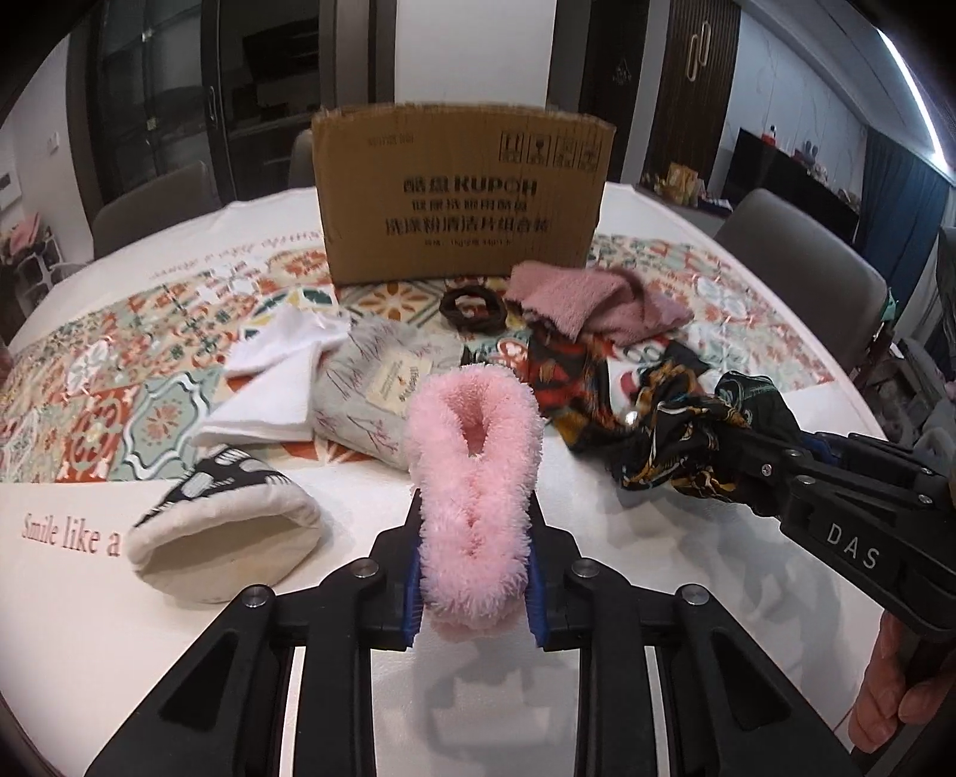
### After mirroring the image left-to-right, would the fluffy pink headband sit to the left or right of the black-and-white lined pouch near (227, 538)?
Left

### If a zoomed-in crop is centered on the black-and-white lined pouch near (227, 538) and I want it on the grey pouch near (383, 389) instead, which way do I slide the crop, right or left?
Right

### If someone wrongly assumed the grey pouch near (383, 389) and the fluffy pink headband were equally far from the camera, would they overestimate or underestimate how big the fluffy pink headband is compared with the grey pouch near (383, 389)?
Overestimate

